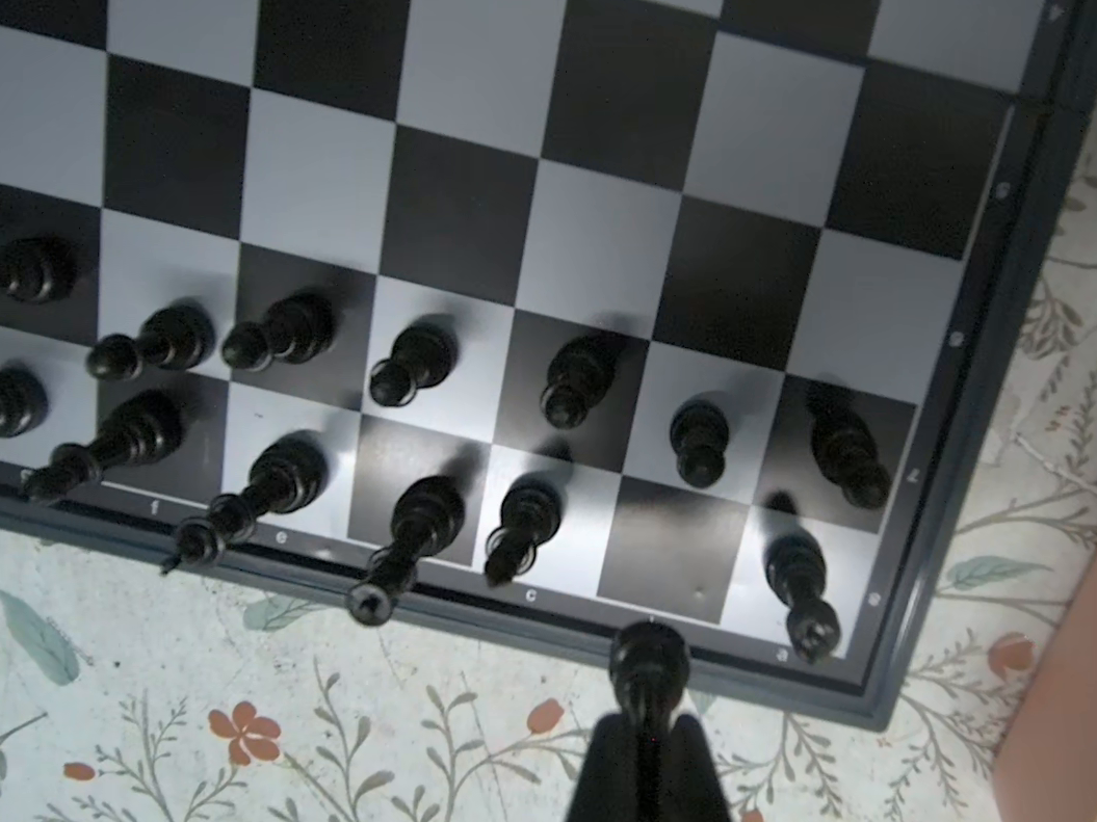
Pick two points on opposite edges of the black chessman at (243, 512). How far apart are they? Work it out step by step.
Real span ~ 3.3 cm
Opposite edges: (180, 565), (318, 450)
Span in pixels = sqrt((318 - 180)**2 + (565 - 450)**2) = 180 px
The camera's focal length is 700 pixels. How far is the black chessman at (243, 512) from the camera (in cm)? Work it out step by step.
Depth = focal length * real span / span in pixels = 700 * 3.3 / 180 = 12.8 cm
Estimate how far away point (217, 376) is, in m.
0.143
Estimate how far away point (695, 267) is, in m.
0.135
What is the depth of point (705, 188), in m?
0.132
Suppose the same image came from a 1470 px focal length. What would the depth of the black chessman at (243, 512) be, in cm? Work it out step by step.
Depth = focal length * real span / span in pixels = 1470 * 3.3 / 180 = 26.9 cm
